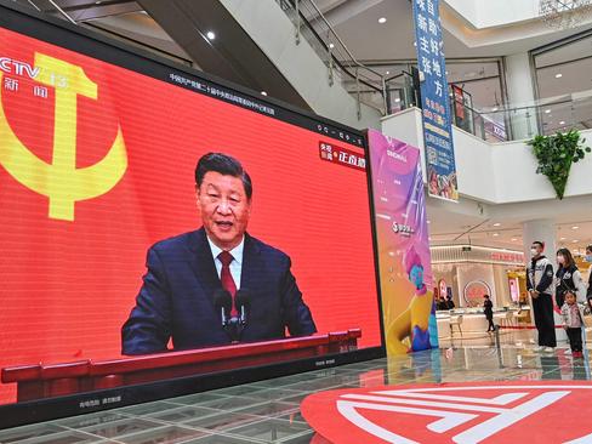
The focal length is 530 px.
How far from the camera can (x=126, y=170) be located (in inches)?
165

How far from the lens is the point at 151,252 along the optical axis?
4.25 m

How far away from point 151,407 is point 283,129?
3.13m

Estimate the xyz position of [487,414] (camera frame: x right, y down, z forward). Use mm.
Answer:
(1086, 1093, 2992)

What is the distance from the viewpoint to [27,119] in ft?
12.1

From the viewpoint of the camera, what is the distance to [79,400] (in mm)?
3611

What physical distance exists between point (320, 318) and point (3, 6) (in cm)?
398

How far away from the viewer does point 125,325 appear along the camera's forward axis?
13.2 feet

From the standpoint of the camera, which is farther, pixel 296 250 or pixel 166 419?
pixel 296 250

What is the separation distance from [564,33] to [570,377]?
33.0ft

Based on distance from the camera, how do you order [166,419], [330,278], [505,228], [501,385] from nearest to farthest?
[166,419], [501,385], [330,278], [505,228]

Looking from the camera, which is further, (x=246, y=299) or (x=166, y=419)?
(x=246, y=299)

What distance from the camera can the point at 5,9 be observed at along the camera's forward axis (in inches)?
146

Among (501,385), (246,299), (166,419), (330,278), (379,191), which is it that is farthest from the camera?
(379,191)

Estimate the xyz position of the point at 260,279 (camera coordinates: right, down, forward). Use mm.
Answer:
(-347, 558, 5102)

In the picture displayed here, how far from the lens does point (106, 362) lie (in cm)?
384

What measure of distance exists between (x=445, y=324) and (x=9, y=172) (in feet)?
36.4

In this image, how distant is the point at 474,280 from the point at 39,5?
1675 centimetres

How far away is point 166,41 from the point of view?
33.1 feet

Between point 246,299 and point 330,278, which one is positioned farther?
point 330,278

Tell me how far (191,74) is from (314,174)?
1.83m

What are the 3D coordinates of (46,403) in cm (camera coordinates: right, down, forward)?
(-164, 119, 346)

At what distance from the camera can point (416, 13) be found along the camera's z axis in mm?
8539
